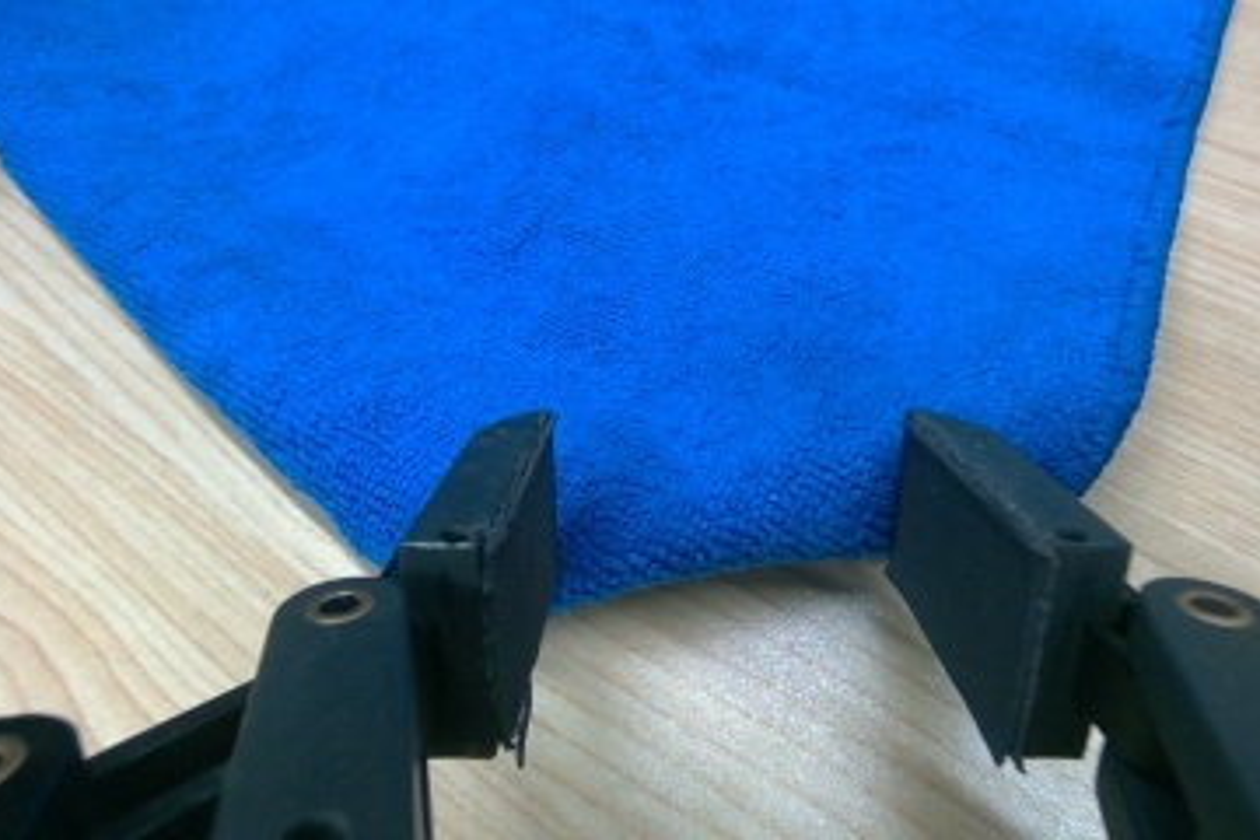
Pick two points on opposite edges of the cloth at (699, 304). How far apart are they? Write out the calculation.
Physical size ≈ 20.6 cm
Edge pixels: (120, 304), (1160, 304)
Size in pixels = 1160 - 120 = 1040 px
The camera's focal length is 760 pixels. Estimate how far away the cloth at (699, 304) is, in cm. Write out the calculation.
Distance from the camera = focal length * physical size / size in pixels = 760 * 20.6 / 1040 = 15.1 cm
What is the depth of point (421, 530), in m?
0.070
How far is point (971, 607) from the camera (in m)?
0.079
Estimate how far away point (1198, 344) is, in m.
0.133
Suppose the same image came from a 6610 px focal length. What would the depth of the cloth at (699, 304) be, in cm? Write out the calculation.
Distance from the camera = focal length * physical size / size in pixels = 6610 * 20.6 / 1040 = 130.9 cm
